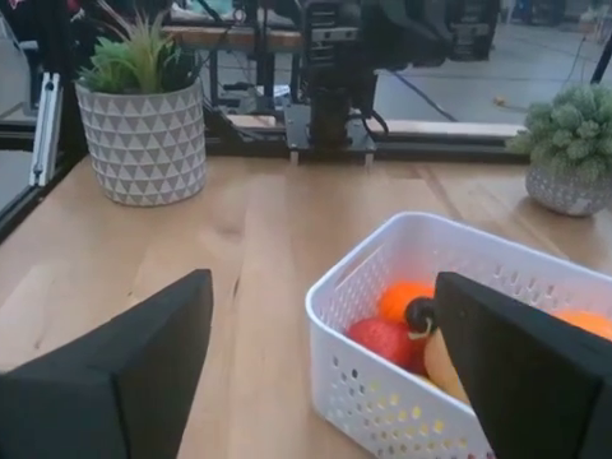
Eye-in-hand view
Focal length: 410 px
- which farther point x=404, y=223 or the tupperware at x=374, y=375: point x=404, y=223
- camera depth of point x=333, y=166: 23 in
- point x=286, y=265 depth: 15 in
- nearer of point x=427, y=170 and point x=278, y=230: point x=278, y=230
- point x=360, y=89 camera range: 22 in
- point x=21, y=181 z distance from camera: 19 in
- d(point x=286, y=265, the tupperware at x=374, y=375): 8 in
